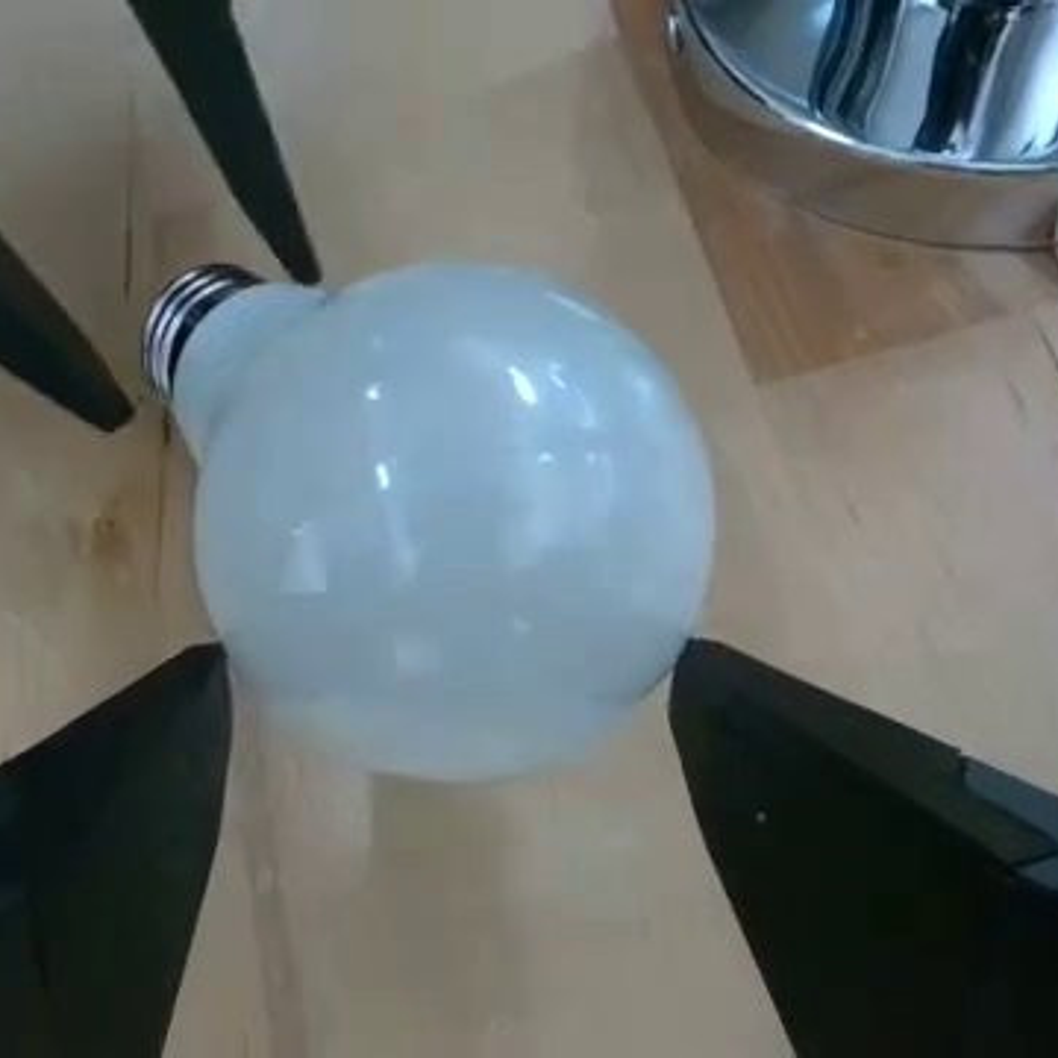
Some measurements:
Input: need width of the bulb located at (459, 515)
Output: Best guess: 6 cm.
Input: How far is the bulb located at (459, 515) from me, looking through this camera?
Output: The camera is 10 cm from the bulb located at (459, 515).
